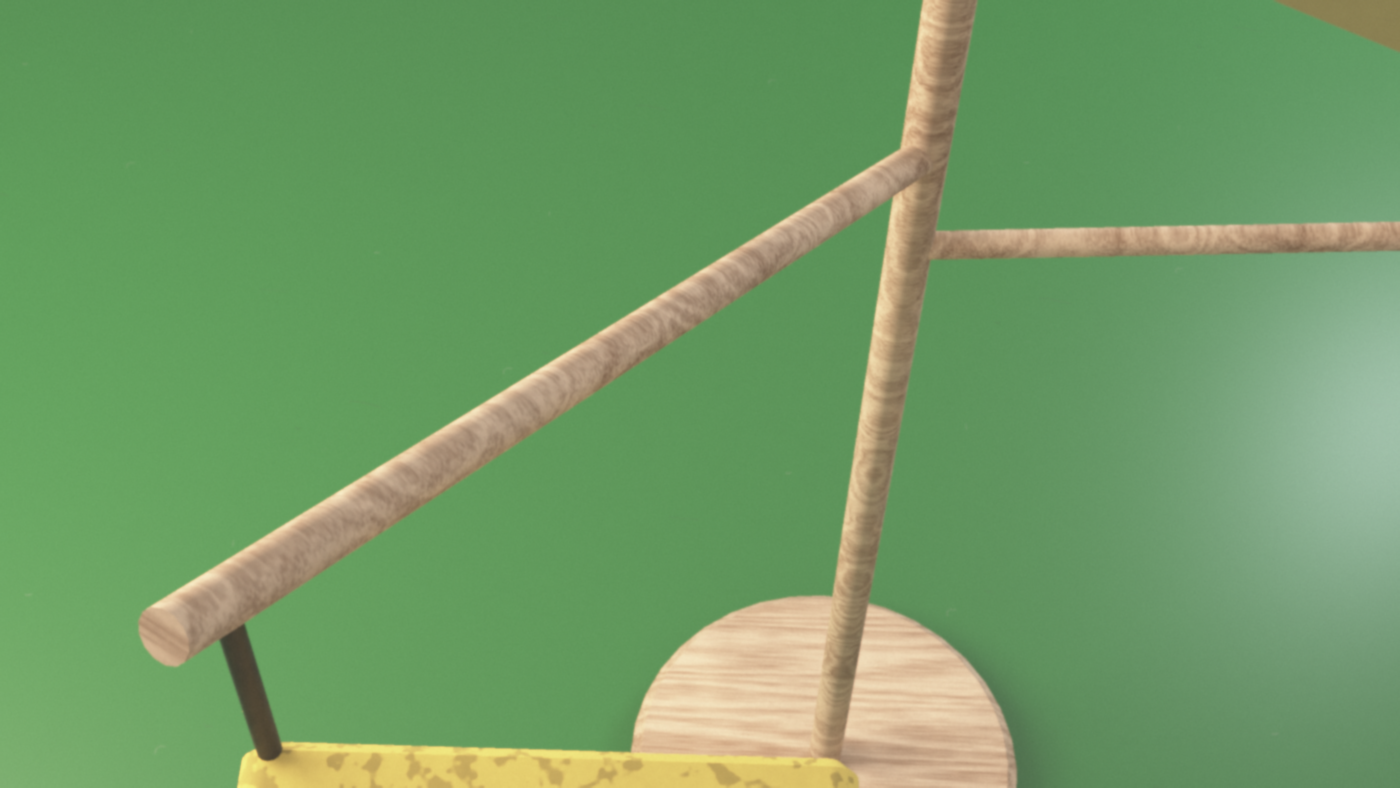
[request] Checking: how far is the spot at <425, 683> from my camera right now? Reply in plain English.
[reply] The depth is 592mm.
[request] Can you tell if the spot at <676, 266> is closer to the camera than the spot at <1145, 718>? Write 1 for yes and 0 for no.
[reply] 0
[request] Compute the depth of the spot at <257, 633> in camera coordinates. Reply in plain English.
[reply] Its depth is about 601mm.
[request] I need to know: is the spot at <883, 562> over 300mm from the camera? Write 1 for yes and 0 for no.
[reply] 1
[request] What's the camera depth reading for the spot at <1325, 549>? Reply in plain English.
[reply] About 630mm.
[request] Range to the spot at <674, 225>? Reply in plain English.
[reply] Somewhere near 709mm.
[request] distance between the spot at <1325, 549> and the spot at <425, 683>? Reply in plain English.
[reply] It comes to 290mm.
